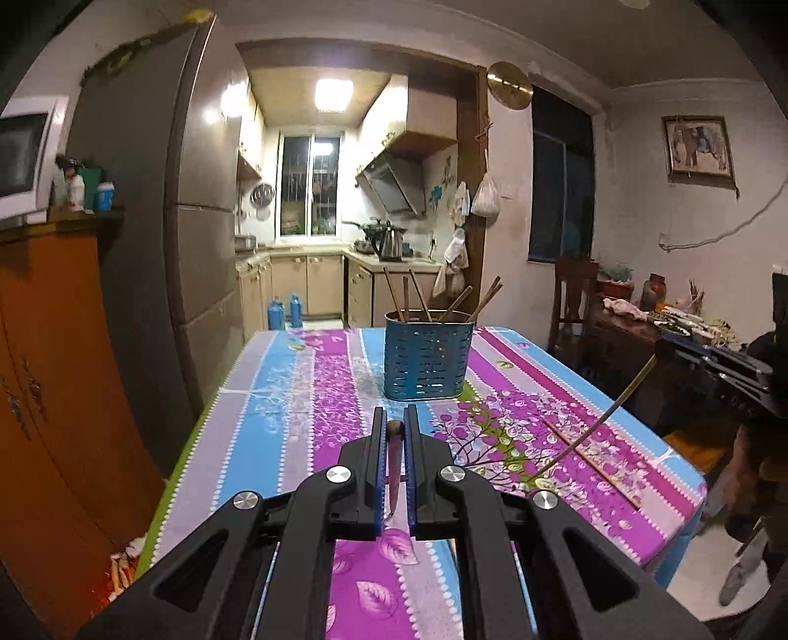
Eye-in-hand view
distance from the wooden chopstick near (406,316) to the blue utensil holder near (425,356) is roughly seven centimetres
Width-wise, the blue utensil holder near (425,356) comes in at fourteen centimetres.
Seen from the camera, the wooden chopstick near (406,316) lies at a depth of fifty-one centimetres.
